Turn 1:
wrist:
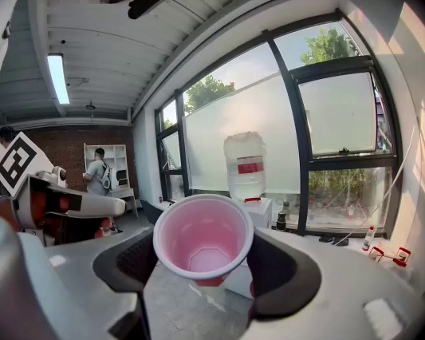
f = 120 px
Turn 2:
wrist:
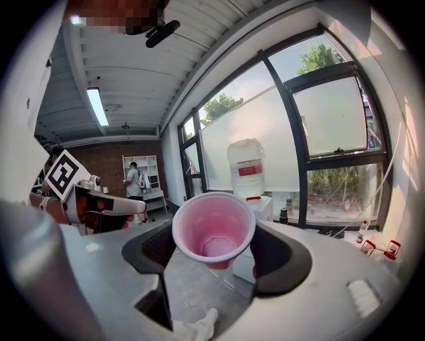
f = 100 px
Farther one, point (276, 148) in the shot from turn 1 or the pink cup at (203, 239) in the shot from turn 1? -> point (276, 148) in the shot from turn 1
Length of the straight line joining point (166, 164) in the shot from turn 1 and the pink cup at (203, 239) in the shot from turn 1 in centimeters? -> approx. 279 cm
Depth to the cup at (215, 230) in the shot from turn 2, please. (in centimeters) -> approx. 12 cm
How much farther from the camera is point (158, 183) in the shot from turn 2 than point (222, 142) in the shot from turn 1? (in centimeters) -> 165 cm
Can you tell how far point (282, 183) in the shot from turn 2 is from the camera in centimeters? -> approx. 101 cm
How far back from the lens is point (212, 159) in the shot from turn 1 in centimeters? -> approx. 172 cm
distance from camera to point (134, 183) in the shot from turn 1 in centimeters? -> approx. 311 cm
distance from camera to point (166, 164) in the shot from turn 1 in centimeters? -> approx. 269 cm
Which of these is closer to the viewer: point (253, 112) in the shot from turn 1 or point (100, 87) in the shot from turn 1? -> point (253, 112) in the shot from turn 1
